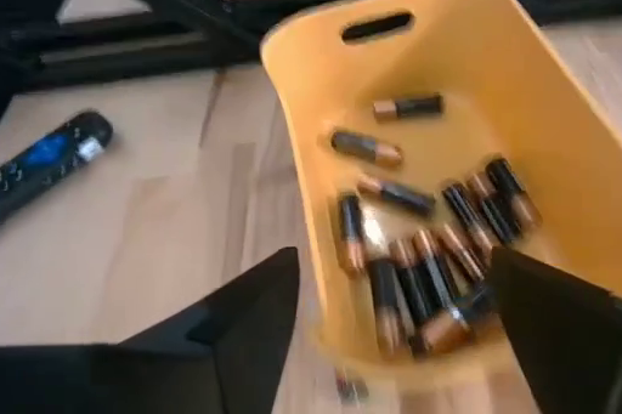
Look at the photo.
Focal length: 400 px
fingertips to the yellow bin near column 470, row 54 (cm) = 19.9
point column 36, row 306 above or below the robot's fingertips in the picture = below
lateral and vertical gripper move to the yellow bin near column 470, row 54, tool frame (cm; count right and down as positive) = (6.0, -5.2)
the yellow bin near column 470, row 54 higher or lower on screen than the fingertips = higher
